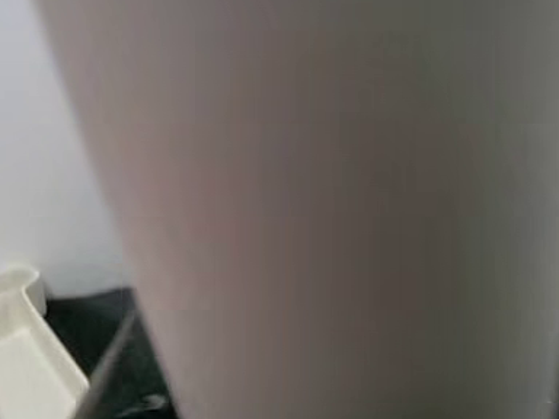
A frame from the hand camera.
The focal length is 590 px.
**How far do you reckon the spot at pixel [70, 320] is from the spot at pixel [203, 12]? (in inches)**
17.2 inches

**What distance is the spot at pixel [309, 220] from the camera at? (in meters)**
0.056 meters

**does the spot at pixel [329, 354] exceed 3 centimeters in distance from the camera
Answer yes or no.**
Yes

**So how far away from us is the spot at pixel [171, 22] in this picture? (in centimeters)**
5.6 centimeters

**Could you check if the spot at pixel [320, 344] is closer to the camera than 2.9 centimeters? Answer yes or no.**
No

